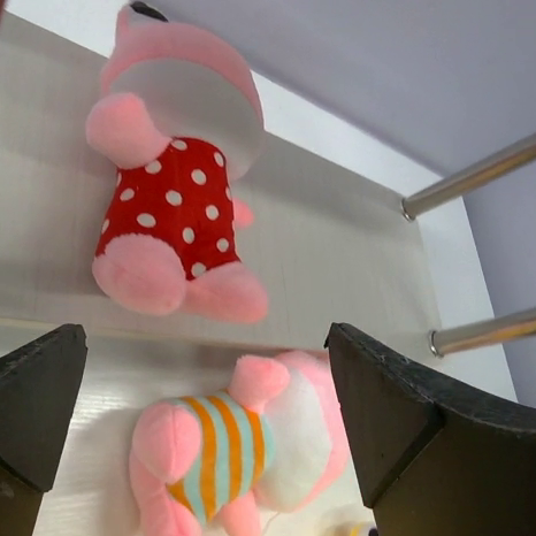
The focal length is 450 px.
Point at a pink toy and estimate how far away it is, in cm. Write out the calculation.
Position in the image: (176, 120)
Edges: (173, 23), (179, 309)
Size in pixels = √((179 − 173)² + (309 − 23)²) = 286 px
True size ≈ 14.8 cm
Distance = focal length × true size / size in pixels = 450 × 14.8 / 286 = 23.3 cm
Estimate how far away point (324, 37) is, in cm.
51.0
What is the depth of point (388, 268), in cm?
45.1
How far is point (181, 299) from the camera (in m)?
0.22
